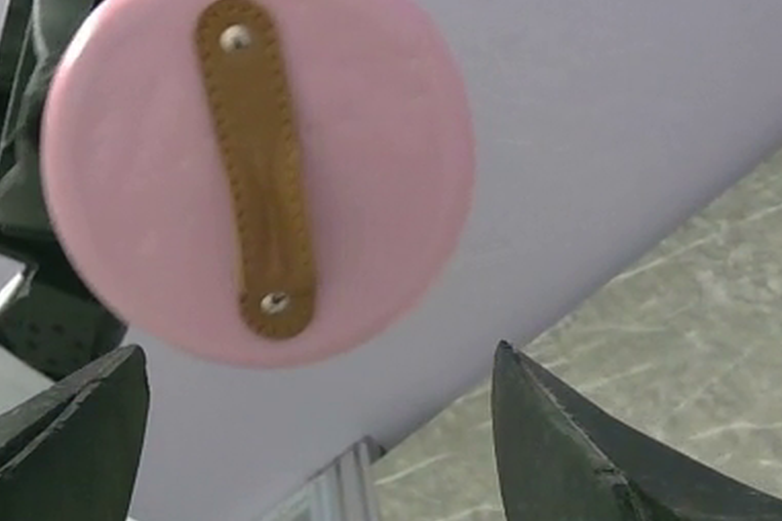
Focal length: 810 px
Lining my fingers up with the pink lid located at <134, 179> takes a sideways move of 2 inches to the left.
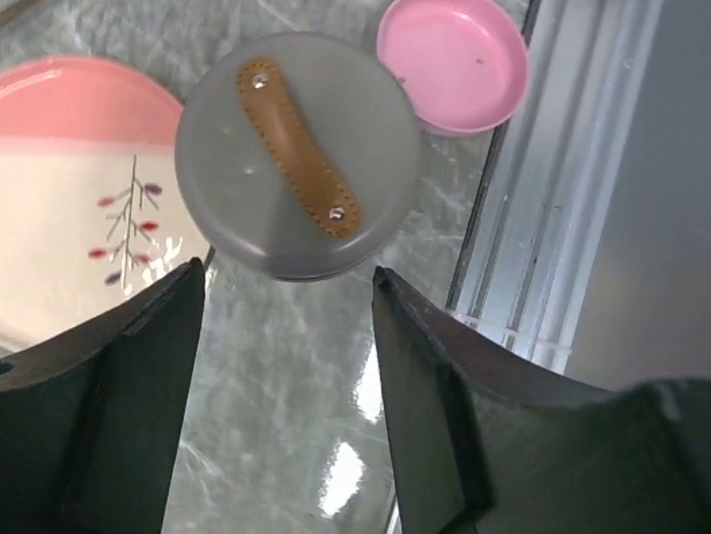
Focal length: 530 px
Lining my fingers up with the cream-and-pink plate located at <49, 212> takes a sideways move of 7 inches to the left.
